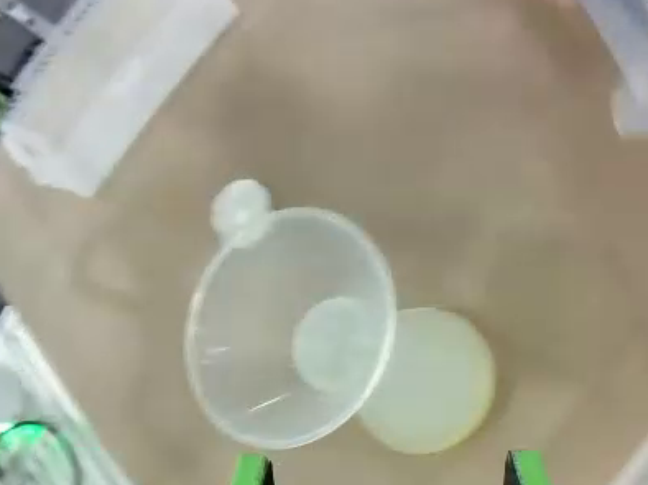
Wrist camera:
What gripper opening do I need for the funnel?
78mm
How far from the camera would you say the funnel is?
291mm
